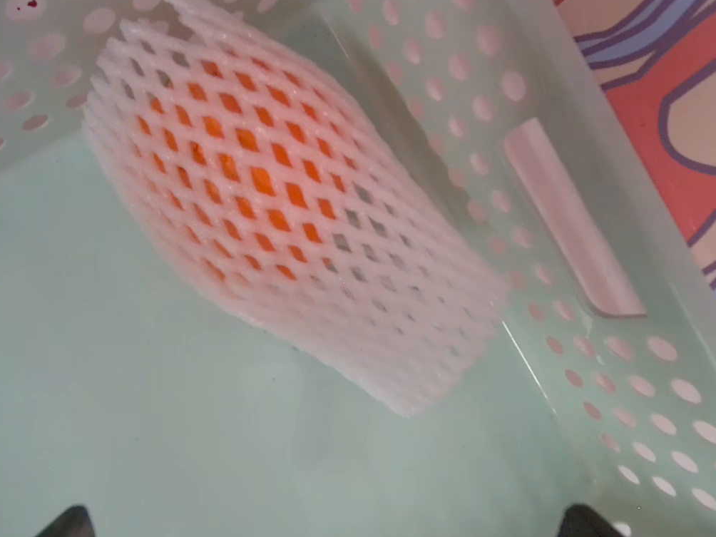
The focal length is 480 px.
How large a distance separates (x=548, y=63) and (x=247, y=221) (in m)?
0.091

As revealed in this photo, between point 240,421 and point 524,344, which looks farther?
point 524,344

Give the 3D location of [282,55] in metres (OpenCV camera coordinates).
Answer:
(-0.022, -0.057, 0.135)

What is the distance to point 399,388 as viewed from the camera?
0.488ft

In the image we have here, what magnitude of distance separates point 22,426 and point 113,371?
0.032 meters

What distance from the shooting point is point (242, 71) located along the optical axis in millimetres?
126

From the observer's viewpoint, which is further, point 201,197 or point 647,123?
point 647,123

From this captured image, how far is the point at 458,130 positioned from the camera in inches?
6.79

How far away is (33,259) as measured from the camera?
0.156m

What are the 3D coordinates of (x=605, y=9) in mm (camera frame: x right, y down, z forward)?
(117, -116, 236)

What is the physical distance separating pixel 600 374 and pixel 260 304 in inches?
5.09

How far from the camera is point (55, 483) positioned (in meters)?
0.154

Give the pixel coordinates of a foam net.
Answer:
(274, 190)

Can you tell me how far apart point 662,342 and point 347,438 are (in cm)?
11.0

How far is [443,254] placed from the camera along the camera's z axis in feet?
0.475

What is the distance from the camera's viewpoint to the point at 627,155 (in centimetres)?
13.8

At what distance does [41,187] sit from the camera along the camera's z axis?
158 mm
